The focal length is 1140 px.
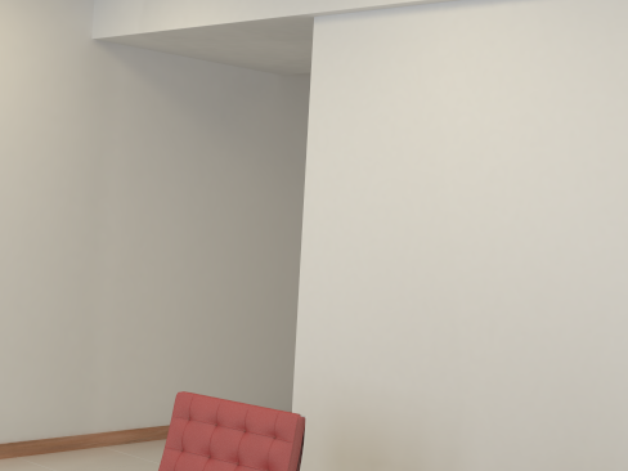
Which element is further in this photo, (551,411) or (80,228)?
(80,228)

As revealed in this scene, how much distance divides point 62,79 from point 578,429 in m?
4.03

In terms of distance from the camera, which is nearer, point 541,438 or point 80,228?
point 541,438

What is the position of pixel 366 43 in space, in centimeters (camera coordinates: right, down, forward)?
(28, -103, 609)

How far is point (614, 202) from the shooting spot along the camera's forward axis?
514 cm

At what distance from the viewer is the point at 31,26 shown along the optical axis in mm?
7181

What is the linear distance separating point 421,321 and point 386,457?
2.39 ft

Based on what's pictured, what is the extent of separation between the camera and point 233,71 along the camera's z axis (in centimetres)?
857

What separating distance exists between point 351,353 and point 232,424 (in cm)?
128

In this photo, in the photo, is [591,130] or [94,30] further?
[94,30]

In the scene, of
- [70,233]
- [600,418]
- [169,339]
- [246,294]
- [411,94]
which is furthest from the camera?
[246,294]

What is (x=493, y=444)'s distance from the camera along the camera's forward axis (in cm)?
552

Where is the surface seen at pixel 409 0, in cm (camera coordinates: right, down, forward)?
(49, -120, 580)

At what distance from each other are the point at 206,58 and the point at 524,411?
12.8 ft

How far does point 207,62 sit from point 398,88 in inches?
109

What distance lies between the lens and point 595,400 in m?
5.18

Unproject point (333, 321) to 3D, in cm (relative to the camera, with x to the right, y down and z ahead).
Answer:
(10, 46, 618)

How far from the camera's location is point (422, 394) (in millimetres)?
5790

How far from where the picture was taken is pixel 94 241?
25.1 ft

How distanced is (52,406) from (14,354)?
1.56 ft

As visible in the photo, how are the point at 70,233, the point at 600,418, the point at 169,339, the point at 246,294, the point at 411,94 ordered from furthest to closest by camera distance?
the point at 246,294 → the point at 169,339 → the point at 70,233 → the point at 411,94 → the point at 600,418

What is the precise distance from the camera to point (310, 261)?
630 cm

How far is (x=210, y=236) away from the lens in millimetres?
8473
